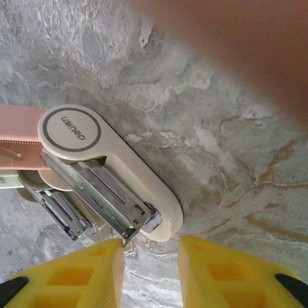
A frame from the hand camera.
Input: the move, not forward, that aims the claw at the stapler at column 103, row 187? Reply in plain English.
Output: Just 1.8 centimetres left and 2.0 centimetres up.
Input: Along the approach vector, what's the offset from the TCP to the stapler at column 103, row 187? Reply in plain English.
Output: About 1.1 centimetres along the axis.
